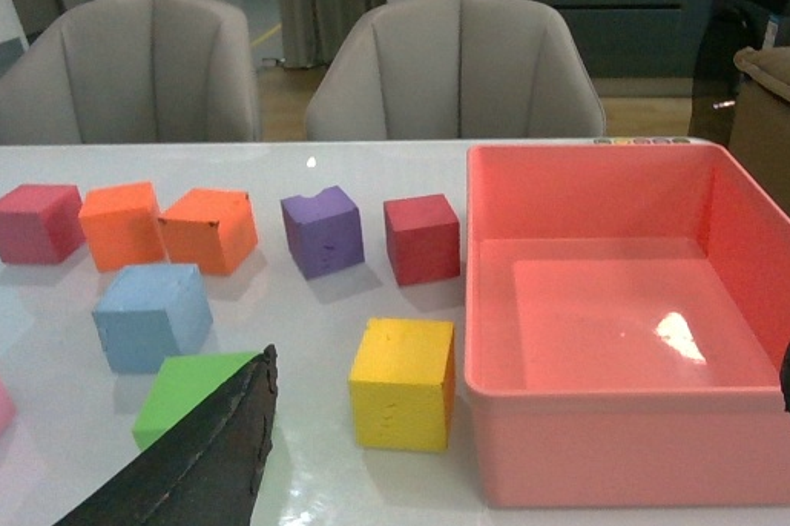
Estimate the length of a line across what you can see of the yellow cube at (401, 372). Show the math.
Actual span ≈ 8.5 cm
Endpoints: (398, 450), (404, 319)
Span in the image = √((404 - 398)² + (450 - 319)²) = 131 px
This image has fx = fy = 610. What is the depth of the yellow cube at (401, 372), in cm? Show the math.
Distance from the camera = focal length · actual span / span in the image = 610 · 8.5 / 131 = 39.6 cm
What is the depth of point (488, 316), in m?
0.525
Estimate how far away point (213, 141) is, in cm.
100.3
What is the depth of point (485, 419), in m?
0.320
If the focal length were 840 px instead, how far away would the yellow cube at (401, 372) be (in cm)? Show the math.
Distance from the camera = focal length · actual span / span in the image = 840 · 8.5 / 131 = 54.5 cm
